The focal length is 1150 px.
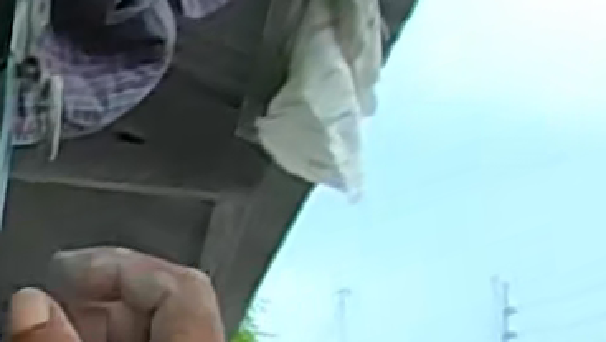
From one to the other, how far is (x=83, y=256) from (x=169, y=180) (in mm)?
1587

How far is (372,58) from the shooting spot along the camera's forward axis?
112.7 centimetres

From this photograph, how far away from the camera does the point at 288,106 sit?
3.516ft

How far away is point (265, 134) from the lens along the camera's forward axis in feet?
3.661

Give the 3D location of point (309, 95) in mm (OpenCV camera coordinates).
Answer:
(6, -70, 1059)

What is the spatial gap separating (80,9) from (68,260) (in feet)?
0.967

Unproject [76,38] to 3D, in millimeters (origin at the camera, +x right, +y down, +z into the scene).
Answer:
(-130, -76, 653)

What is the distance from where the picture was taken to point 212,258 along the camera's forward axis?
2752 millimetres

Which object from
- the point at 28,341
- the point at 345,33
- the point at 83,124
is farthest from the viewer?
the point at 345,33

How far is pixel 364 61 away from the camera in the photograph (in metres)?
1.129

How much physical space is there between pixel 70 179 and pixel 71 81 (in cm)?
142.3

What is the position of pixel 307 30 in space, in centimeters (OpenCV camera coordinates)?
(0.5, -13.4, 110.1)

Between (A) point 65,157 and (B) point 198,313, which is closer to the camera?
(B) point 198,313

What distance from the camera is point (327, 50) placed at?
1.081m

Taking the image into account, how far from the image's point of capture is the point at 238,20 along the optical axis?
1.728 metres

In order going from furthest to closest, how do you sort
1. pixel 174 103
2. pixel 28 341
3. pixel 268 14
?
1. pixel 174 103
2. pixel 268 14
3. pixel 28 341

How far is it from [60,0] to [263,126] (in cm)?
47.4

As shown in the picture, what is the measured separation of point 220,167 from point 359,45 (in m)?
0.833

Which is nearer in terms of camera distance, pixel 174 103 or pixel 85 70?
pixel 85 70

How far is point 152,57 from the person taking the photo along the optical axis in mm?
680

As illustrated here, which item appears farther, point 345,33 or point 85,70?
point 345,33

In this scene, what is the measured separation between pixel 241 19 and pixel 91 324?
1357 mm

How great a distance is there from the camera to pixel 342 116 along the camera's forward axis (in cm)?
106.2
